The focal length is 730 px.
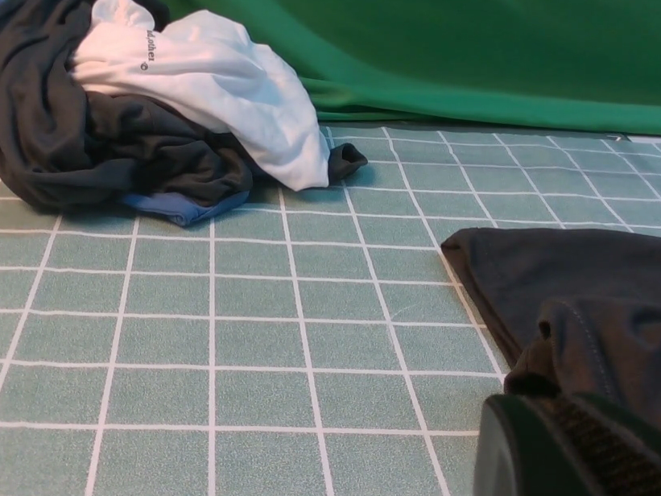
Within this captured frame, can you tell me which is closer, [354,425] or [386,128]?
[354,425]

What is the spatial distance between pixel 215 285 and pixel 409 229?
14.7 centimetres

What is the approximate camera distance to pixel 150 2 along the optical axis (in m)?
0.553

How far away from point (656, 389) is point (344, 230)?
215 millimetres

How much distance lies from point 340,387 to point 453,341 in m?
0.076

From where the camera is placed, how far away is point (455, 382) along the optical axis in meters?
0.363

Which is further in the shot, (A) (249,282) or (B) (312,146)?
(B) (312,146)

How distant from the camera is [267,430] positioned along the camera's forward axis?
1.044 ft

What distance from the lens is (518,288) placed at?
1.418ft

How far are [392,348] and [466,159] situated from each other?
0.855ft

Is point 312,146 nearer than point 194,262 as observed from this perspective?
No

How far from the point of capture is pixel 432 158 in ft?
1.941

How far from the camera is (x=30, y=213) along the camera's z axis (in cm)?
44.5

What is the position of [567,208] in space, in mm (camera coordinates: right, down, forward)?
(169, -28, 542)

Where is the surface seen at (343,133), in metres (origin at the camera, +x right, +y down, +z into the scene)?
(0.010, -0.096, 0.613)

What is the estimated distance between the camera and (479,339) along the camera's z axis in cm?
39.5

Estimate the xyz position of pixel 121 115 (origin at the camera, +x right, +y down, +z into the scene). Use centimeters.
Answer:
(-12.8, -8.1, 43.9)

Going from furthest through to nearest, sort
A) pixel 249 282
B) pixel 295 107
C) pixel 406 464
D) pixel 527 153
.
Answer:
pixel 527 153 > pixel 295 107 > pixel 249 282 > pixel 406 464

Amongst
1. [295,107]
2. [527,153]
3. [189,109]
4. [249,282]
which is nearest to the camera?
[249,282]

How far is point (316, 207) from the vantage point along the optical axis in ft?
1.638

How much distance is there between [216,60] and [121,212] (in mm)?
119

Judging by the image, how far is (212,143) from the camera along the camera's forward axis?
1.560 feet

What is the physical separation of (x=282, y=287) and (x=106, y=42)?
204mm
